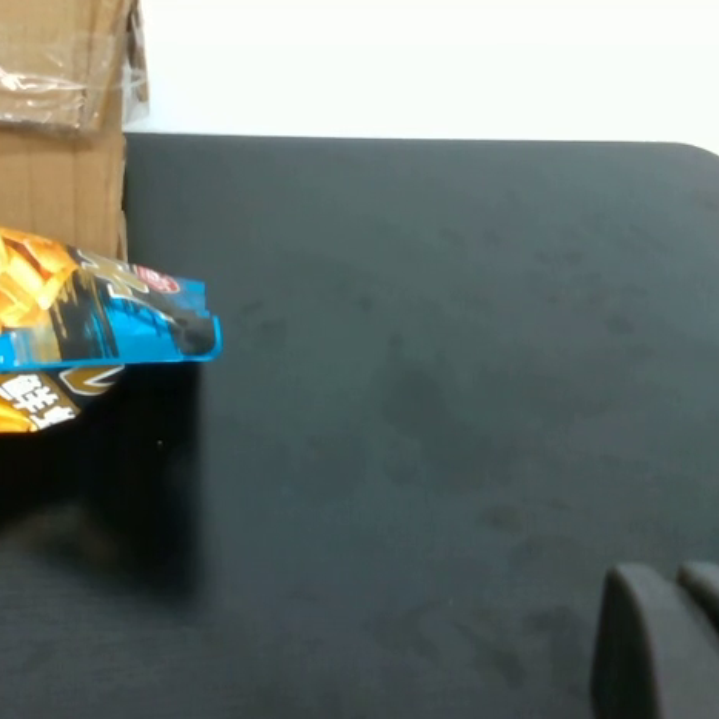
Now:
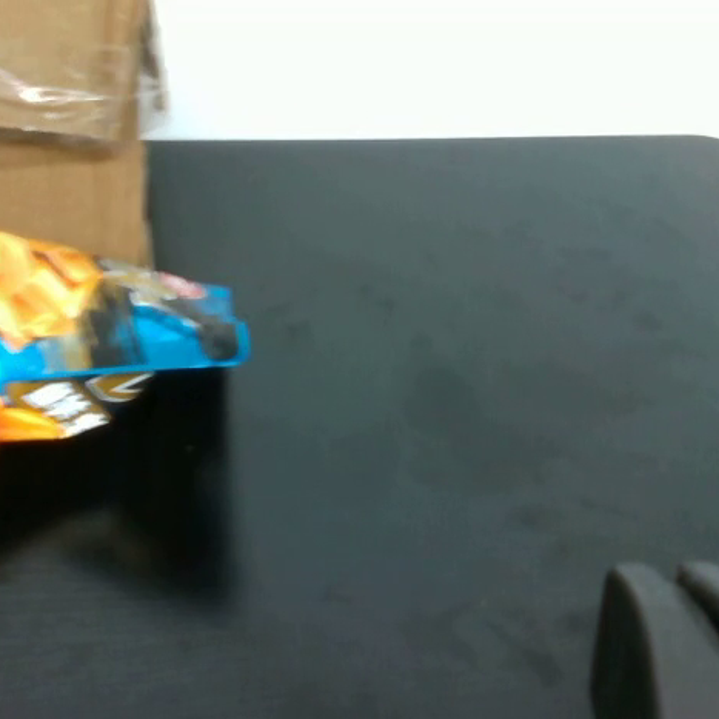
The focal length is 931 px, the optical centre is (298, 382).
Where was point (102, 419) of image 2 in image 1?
[71, 413]
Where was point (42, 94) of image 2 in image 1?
[22, 81]
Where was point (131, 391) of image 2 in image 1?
[102, 385]
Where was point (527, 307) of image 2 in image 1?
[502, 311]
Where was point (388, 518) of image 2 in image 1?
[359, 518]
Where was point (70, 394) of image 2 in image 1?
[39, 387]
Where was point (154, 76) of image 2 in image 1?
[138, 66]
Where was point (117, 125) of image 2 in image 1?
[99, 115]
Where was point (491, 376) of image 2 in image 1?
[465, 379]
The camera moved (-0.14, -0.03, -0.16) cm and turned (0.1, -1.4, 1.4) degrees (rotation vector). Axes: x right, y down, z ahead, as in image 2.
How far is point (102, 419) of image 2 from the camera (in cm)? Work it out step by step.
In image 1: (71, 413)
Lens distortion: small
With the camera's turn undone = (71, 413) rotated by (-0.1, 1.4, -1.4) degrees = (96, 420)
Parallax in x = 96 − 102 = -6 px, too small to triangulate
Depth by eye ≈ 38.8 cm
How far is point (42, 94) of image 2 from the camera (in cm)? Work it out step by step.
In image 1: (22, 81)
Lens distortion: small
With the camera's turn undone = (22, 81) rotated by (-0.1, 1.4, -1.4) degrees = (40, 91)
Parallax in y = 91 − 94 = -3 px, too small to triangulate
Depth by eye ≈ 38.7 cm
